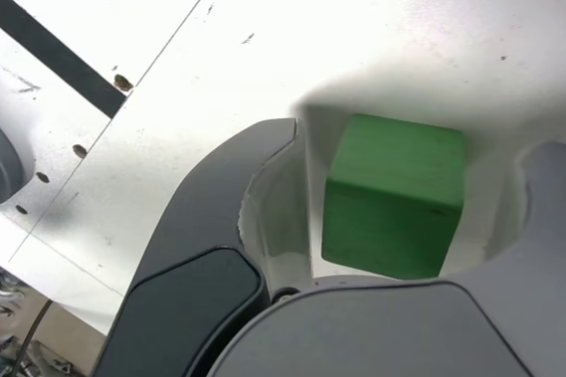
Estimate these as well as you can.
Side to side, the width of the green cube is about 3.8 cm.
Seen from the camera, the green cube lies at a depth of 11.0 cm.
